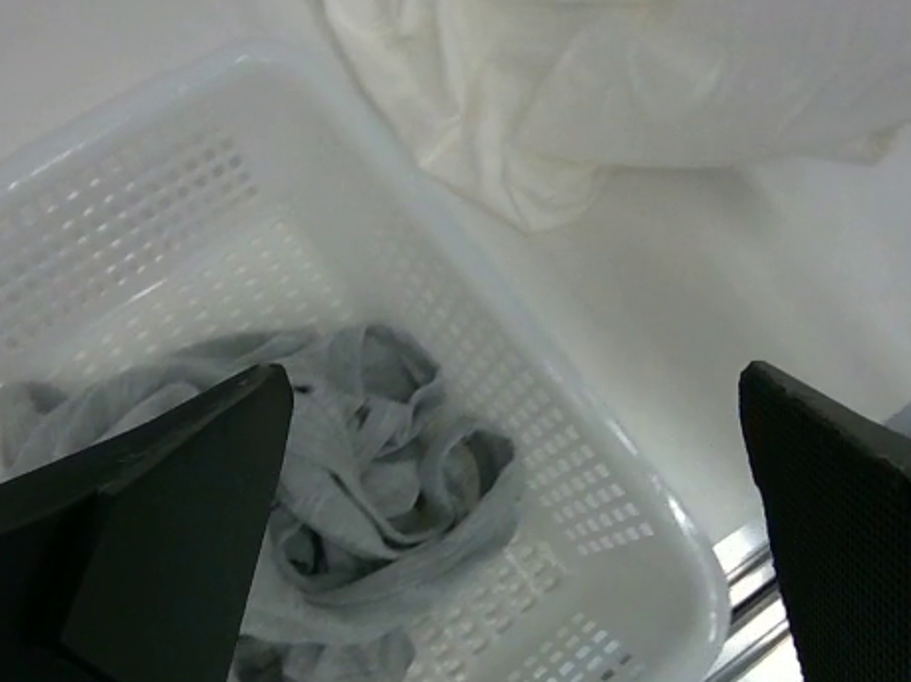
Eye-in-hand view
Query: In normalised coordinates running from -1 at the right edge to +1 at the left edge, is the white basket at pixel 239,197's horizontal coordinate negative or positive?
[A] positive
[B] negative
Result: [A]
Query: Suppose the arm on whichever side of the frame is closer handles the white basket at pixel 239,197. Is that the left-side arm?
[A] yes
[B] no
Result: [A]
